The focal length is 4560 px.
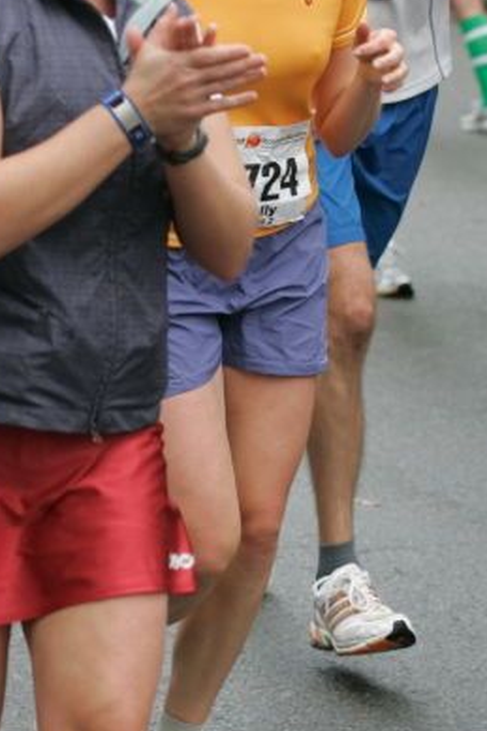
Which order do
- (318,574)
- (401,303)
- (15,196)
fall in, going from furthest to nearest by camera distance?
(401,303), (318,574), (15,196)

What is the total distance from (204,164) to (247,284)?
6.58ft

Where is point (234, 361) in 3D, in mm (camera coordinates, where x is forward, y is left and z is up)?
(8315, 17, 7)

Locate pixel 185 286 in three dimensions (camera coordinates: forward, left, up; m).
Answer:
(8.14, 0.10, 0.14)

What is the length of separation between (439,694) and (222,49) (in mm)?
4041

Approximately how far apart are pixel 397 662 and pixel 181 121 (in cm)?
426

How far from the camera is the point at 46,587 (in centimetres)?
639

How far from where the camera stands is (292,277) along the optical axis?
846 cm

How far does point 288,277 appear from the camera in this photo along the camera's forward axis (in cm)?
844

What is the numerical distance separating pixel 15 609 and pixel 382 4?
4663 mm

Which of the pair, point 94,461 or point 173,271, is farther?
point 173,271

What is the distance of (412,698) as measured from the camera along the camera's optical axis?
9.71 metres

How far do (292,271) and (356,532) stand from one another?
337 cm

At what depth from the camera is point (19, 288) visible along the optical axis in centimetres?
624

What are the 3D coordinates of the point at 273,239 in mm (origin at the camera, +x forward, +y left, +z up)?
(8443, -56, 233)

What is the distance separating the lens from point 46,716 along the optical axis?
6.26 m

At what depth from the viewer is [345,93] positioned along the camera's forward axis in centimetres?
826

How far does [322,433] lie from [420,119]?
115cm

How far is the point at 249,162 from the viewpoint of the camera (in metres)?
8.22

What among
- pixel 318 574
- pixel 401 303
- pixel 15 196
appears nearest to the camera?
pixel 15 196

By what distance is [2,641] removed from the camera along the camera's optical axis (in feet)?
21.1

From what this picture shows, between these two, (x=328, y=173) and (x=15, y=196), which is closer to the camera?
(x=15, y=196)

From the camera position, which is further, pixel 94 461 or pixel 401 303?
pixel 401 303
